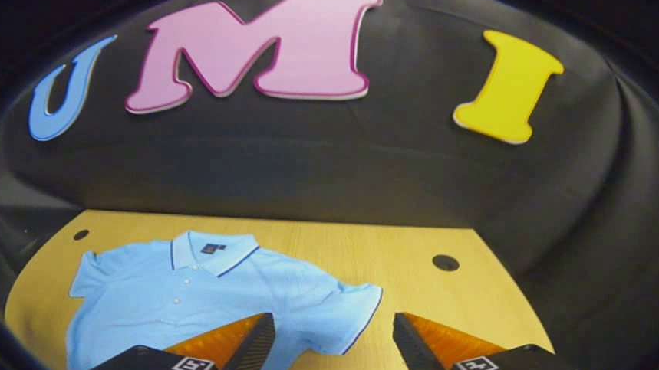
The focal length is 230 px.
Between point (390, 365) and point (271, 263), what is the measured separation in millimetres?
246

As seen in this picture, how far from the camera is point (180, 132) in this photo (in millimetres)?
344

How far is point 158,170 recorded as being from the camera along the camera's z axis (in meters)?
0.40

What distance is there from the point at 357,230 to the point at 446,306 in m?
0.25

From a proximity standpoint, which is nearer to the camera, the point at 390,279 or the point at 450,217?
the point at 390,279

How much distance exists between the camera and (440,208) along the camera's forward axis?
17.65 inches

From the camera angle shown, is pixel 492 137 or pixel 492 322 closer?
pixel 492 322

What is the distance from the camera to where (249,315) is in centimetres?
24.4

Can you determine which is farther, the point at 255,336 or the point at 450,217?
the point at 450,217

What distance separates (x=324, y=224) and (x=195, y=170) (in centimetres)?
30.2

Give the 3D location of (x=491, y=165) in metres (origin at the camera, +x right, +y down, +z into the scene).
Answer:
(0.310, -0.064, 0.366)

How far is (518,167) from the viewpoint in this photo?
1.158 ft

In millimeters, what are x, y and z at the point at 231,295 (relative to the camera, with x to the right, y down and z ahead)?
(-140, 166, 266)

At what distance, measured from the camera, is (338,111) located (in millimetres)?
330

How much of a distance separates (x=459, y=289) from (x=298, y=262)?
278mm

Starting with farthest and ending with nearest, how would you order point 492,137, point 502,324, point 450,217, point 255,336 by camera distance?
point 450,217 → point 492,137 → point 502,324 → point 255,336

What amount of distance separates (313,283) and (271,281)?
2.44 inches

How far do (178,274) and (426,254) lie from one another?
45.3 cm

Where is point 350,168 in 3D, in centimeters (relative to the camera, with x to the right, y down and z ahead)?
(3.6, -3.4, 40.0)

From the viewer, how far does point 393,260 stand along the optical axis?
378 millimetres

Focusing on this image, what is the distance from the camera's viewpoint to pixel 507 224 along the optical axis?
450mm

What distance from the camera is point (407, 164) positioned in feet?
1.27

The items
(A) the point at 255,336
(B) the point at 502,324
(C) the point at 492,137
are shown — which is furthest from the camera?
(C) the point at 492,137
